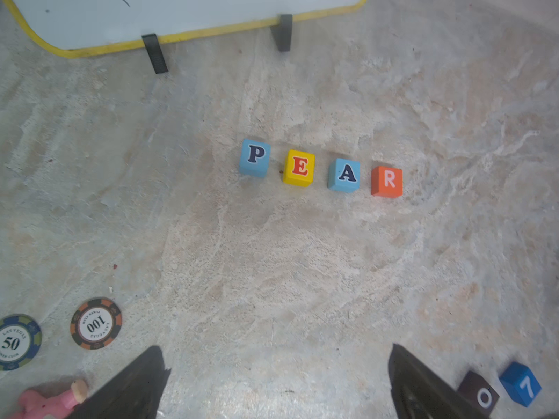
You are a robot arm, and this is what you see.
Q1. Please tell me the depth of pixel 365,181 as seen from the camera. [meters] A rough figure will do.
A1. 0.27 metres

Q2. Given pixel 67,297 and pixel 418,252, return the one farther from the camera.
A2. pixel 418,252

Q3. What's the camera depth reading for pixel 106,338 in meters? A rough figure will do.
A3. 0.20 metres

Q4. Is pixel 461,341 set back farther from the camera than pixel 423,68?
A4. nope

